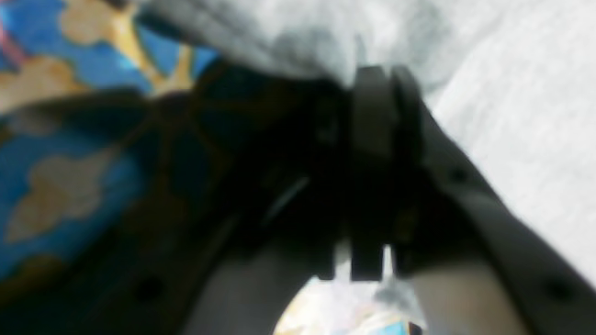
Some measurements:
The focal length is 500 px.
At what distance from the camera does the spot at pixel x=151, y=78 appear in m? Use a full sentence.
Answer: The spot at pixel x=151, y=78 sits 0.091 metres from the camera.
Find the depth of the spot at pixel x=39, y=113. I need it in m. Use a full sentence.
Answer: The camera is separated from the spot at pixel x=39, y=113 by 0.084 metres.
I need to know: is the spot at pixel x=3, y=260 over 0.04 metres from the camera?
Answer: yes
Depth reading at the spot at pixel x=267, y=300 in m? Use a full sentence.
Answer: The camera is separated from the spot at pixel x=267, y=300 by 0.093 metres.
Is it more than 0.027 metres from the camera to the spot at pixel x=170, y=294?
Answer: yes
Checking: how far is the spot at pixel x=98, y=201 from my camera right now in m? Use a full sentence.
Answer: The camera's distance to the spot at pixel x=98, y=201 comes out to 0.093 metres.
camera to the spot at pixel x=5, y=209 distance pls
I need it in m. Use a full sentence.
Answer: From where the picture was taken, the spot at pixel x=5, y=209 is about 0.086 metres away.
